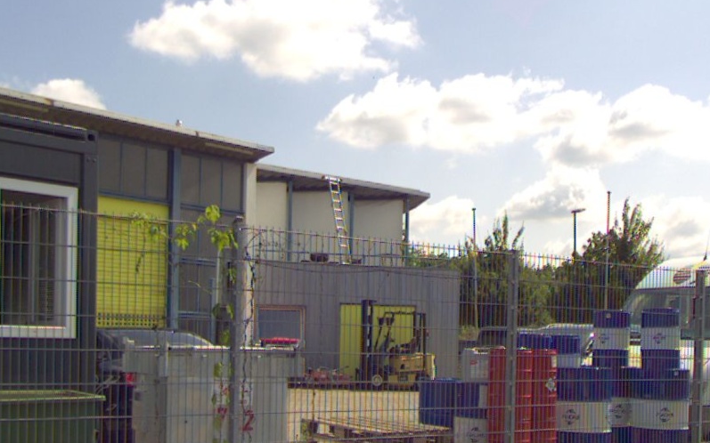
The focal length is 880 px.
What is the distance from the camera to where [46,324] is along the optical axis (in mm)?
6213

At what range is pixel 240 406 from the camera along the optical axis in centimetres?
588

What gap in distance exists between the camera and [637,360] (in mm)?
8864

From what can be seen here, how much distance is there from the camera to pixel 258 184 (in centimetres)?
2652

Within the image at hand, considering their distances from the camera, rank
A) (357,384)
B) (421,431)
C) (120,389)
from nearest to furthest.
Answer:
(120,389)
(421,431)
(357,384)

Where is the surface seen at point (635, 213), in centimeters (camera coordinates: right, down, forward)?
(1110, -25, 3554)

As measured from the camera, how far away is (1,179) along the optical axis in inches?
240

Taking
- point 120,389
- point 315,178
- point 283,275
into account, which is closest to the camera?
point 120,389

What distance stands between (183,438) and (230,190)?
1936cm

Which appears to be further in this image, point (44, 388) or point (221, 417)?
point (221, 417)

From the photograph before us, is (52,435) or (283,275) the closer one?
(52,435)

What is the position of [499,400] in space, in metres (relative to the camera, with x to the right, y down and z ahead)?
(1.18, 1.41, 7.07)

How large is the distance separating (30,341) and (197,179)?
69.0ft

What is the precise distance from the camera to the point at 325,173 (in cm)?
2741

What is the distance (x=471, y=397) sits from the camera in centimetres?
791

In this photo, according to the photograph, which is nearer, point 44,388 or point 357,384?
point 44,388

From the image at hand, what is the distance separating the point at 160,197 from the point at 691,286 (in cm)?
1643

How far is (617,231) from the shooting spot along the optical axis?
117 ft

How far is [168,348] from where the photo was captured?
6297 mm

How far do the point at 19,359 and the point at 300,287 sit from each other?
1986 cm

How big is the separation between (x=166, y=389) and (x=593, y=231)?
32019mm

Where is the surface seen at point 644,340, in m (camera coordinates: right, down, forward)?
(2.94, 1.16, 8.93)

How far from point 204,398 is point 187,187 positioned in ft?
66.7
